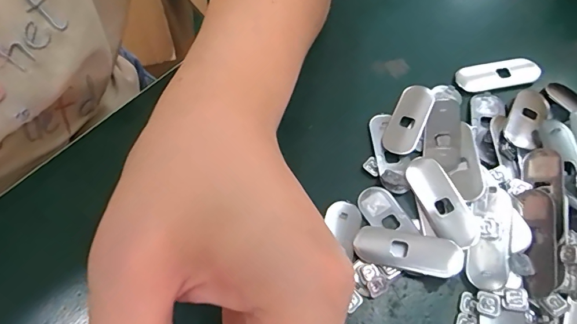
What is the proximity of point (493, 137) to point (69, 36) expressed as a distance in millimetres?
235

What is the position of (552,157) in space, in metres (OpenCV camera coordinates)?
(0.133, -0.002, 0.197)

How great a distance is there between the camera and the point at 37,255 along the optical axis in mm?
261

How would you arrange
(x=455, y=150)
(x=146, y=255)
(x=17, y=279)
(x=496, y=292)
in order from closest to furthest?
(x=146, y=255)
(x=496, y=292)
(x=455, y=150)
(x=17, y=279)

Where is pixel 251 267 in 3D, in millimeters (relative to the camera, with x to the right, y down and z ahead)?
(-9, 25, 93)

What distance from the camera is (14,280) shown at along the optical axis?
0.824 ft

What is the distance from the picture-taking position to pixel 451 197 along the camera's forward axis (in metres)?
0.198

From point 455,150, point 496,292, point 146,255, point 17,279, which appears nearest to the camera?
point 146,255

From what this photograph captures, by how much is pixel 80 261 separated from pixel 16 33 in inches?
6.11

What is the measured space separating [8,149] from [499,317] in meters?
0.295

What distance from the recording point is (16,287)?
0.821 feet

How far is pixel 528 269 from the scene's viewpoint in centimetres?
18.2

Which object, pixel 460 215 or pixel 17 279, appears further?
pixel 17 279

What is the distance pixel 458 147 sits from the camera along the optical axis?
0.699 ft

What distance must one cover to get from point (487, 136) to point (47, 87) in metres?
0.243

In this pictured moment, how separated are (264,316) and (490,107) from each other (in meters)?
0.199

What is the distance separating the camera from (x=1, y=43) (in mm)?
186

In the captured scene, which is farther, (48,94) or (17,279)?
(17,279)

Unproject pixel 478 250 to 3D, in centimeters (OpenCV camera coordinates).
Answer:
(9.1, 4.3, 18.9)

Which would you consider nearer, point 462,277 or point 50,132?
point 462,277

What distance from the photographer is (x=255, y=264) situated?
9.4 centimetres

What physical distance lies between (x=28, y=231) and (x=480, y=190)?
11.00 inches

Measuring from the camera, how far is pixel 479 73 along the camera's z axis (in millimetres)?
244
